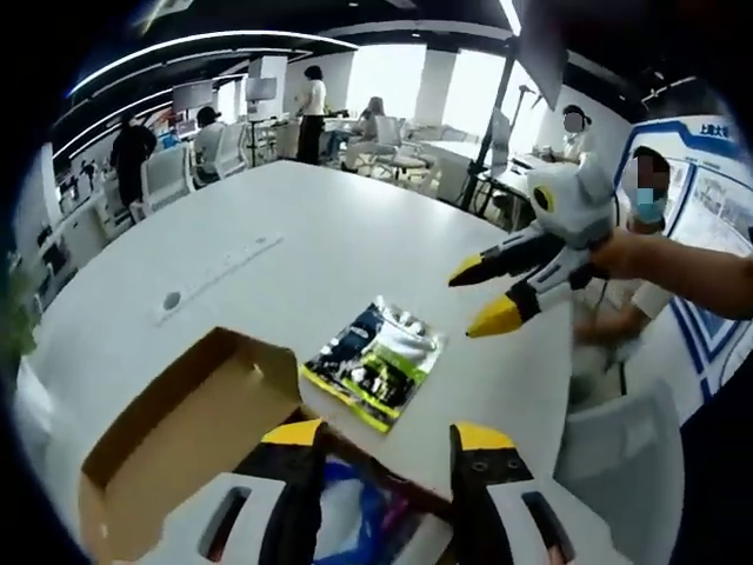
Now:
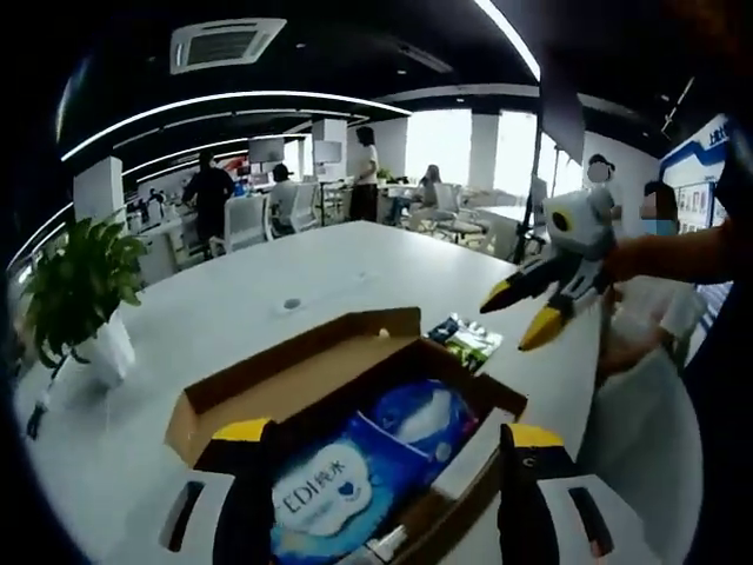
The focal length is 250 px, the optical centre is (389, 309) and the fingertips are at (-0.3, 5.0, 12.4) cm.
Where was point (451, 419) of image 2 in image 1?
[364, 523]
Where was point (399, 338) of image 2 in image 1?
[275, 391]
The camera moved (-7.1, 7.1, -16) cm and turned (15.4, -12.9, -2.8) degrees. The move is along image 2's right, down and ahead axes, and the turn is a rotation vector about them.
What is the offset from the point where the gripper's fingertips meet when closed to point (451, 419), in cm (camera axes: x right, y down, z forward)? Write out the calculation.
Same point in image 1: (364, 523)
Lens distortion: too large to triangulate
Depth by eye ≈ 24.5 cm
Right of the camera ≈ 6.6 cm
Down from the camera ≈ 11.8 cm
Offset = (right, down, depth) - fingertips = (6.6, 11.8, 24.5) - (-0.3, 5.0, 12.4) = (6.9, 6.8, 12.1) cm
Would closing now pinch that exact spot? no
